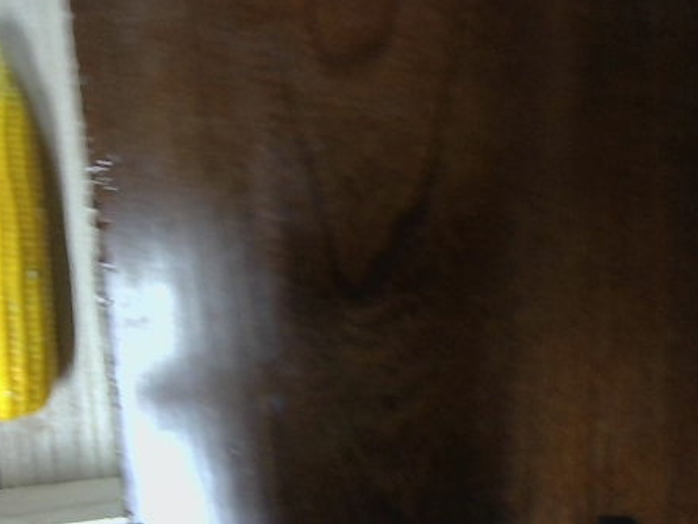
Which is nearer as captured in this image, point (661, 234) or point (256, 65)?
point (256, 65)

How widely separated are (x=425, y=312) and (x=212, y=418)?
93 millimetres

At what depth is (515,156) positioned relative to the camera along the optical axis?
0.281 metres

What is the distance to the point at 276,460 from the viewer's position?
28.4 centimetres

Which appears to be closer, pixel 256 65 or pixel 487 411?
pixel 256 65

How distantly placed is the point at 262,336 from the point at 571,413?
126 mm

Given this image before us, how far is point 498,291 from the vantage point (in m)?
0.286

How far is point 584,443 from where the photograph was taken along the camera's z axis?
295mm

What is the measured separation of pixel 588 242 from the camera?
287 mm

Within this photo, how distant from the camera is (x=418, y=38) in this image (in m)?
0.273

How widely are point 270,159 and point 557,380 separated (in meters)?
0.142

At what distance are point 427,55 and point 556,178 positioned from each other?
67mm

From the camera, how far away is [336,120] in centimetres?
27.3

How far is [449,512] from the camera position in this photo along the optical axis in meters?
0.292

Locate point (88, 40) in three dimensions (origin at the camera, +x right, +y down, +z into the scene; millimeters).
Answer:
(-95, -81, 263)

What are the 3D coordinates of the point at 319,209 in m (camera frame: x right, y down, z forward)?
(-0.011, -0.020, 0.276)

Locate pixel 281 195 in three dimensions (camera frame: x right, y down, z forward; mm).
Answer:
(-26, -25, 274)

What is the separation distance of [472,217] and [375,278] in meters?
0.044

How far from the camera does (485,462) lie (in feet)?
0.958

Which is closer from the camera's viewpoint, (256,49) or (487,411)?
(256,49)

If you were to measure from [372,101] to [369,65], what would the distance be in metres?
0.013
